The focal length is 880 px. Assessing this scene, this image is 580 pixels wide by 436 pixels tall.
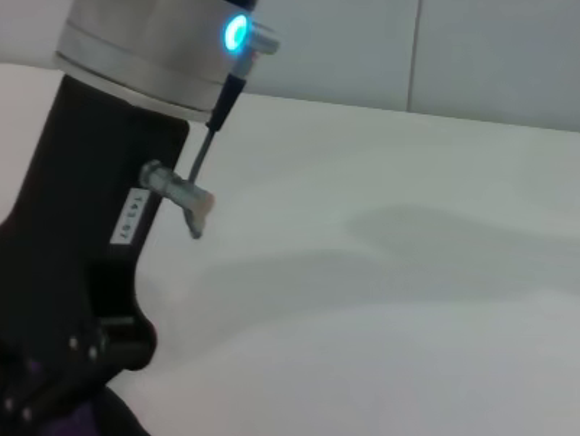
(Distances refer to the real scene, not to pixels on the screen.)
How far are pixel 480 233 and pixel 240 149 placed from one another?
0.209 m

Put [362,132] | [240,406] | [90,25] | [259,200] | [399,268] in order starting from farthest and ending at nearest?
[362,132], [259,200], [399,268], [240,406], [90,25]

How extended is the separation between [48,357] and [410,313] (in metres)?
0.226

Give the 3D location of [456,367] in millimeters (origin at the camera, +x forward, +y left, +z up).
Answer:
(443, -84, -75)

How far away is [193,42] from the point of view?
296 mm

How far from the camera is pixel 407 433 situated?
1.293 feet

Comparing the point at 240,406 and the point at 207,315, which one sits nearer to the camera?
the point at 240,406

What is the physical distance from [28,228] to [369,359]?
0.196 metres

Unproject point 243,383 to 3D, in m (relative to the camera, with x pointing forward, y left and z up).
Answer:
(0.421, 0.021, -0.077)

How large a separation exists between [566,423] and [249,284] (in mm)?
189

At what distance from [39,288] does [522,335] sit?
0.879ft

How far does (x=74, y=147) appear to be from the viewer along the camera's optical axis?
301 millimetres

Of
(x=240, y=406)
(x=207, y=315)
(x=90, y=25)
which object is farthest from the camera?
(x=207, y=315)

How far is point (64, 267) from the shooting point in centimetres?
31.0

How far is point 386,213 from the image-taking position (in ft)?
1.974

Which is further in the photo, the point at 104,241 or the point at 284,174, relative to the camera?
the point at 284,174

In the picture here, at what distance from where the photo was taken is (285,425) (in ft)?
1.295

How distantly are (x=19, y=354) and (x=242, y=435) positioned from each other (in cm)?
10.8

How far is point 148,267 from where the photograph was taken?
51.5cm

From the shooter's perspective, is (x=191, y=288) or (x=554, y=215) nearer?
(x=191, y=288)

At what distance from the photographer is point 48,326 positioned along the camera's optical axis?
12.39 inches

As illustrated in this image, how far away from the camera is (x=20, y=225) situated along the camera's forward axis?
31.5 centimetres

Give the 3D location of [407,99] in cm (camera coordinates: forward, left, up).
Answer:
(80.8, -10.8, 11.0)
